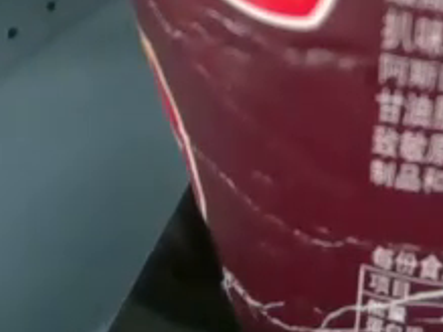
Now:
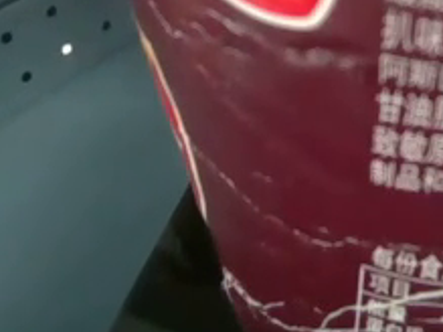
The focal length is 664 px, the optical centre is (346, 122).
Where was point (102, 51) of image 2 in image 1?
[86, 8]
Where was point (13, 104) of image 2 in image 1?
[1, 62]
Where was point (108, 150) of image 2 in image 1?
[100, 108]
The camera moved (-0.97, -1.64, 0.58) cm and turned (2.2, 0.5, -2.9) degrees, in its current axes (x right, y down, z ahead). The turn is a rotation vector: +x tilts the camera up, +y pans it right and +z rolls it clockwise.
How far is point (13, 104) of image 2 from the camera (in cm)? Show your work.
In image 1: (1, 62)
Lens distortion: small
With the camera's turn undone = (1, 62) rotated by (-2.2, -0.5, 2.9) degrees = (-2, 70)
Parallax in y = 70 - 104 = -34 px
Pixels from centre = 70 - 122 = -52 px
Depth = (focal length * move down - pixels from centre * move ahead) / parallax = (664 * (-1.64) - (-52) * 0.58) / (-34) = (-1088.96 - (-30.16)) / (-34) = -1058.8 / (-34) = 31.1 cm
